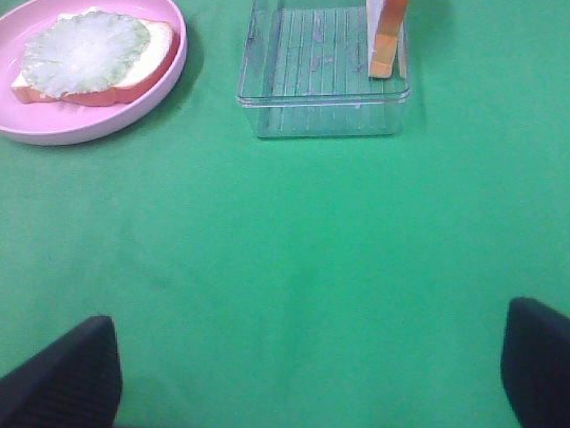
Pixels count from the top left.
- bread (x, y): <388, 19>
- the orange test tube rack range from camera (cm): not in this picture
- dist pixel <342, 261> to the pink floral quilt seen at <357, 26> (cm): no pink floral quilt visible
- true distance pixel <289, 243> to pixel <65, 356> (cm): 27.9
